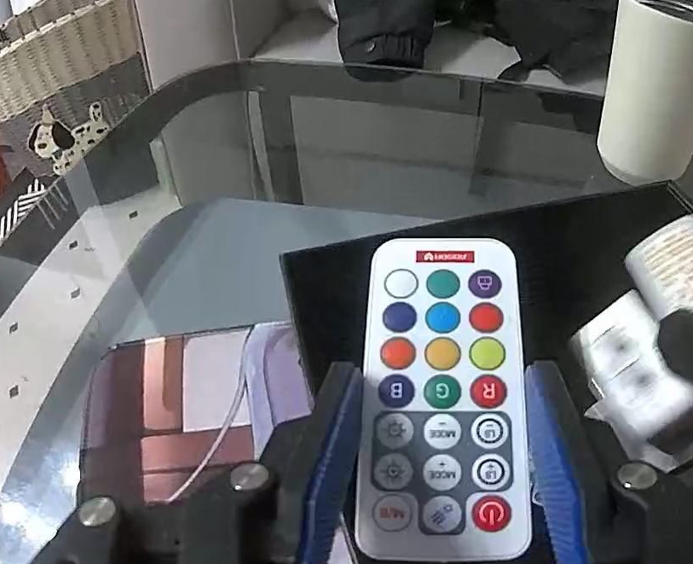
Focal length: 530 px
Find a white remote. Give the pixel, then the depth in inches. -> column 445, row 399, 4.6 inches
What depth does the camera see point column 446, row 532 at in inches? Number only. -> 4.1
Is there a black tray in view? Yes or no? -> Yes
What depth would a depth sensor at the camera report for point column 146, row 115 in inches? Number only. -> 17.1
